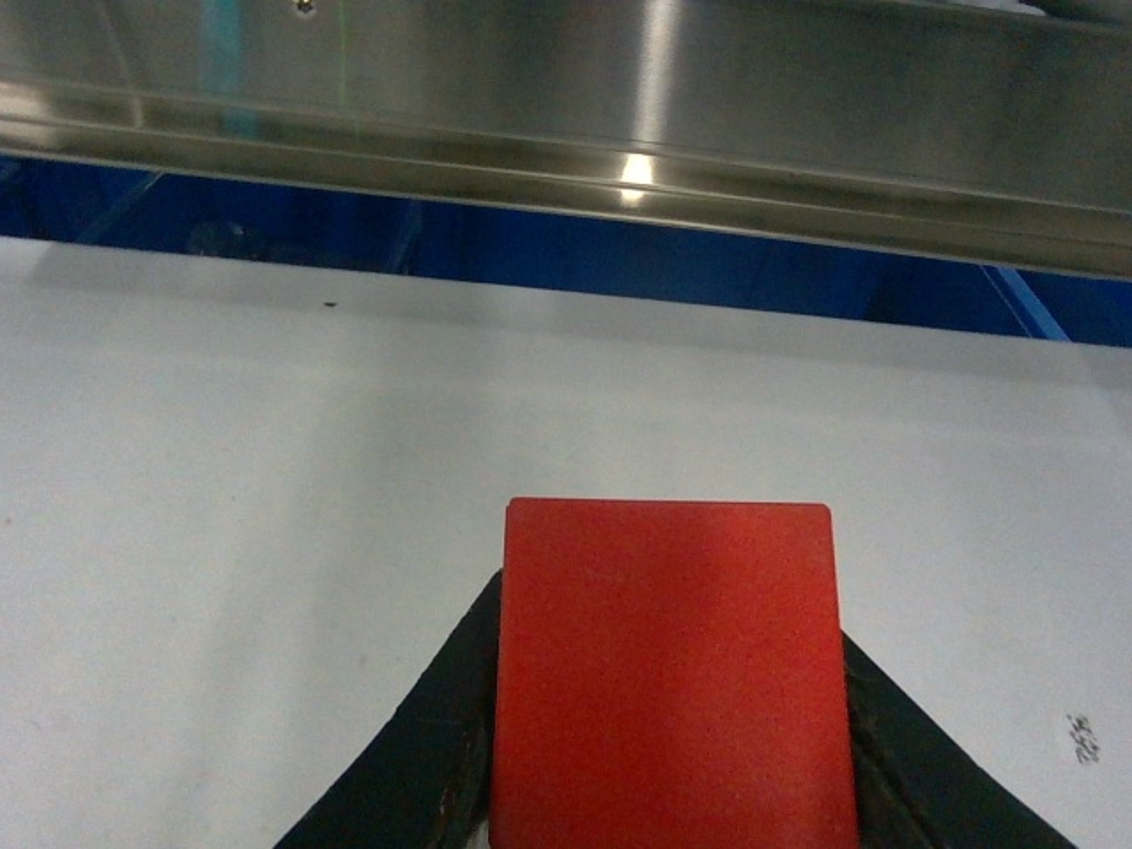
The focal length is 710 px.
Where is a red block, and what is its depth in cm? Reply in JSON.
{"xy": [669, 681], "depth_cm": 7.3}
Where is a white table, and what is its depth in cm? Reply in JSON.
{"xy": [267, 458], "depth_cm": 32.2}
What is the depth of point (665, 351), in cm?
39.6
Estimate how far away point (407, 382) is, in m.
0.358
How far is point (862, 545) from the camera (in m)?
0.334
